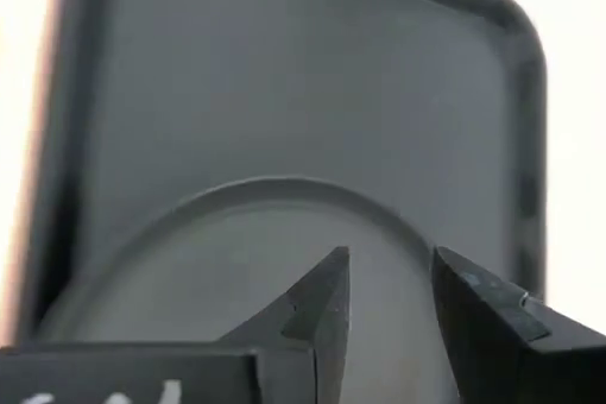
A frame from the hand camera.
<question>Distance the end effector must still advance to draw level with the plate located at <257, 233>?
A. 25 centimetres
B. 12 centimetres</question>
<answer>B.</answer>
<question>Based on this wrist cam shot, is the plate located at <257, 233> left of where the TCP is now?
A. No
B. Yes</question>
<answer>B.</answer>
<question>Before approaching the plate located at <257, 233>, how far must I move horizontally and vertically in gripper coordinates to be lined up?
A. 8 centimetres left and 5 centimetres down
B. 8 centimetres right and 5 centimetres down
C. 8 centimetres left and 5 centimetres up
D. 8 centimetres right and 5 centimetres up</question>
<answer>A.</answer>
